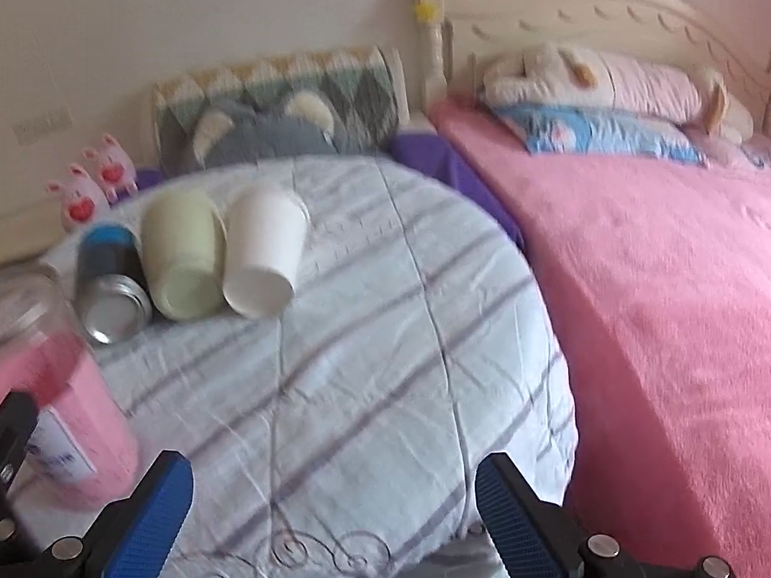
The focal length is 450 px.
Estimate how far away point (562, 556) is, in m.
0.069
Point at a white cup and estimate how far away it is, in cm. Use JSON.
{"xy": [265, 257], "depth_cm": 31.5}
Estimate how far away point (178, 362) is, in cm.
31.4
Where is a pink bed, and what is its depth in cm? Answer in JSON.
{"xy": [698, 319], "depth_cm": 47.9}
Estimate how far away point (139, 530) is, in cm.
8.2
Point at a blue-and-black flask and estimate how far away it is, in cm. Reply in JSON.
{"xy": [109, 282], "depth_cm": 30.8}
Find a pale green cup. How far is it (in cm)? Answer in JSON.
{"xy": [180, 257], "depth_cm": 31.6}
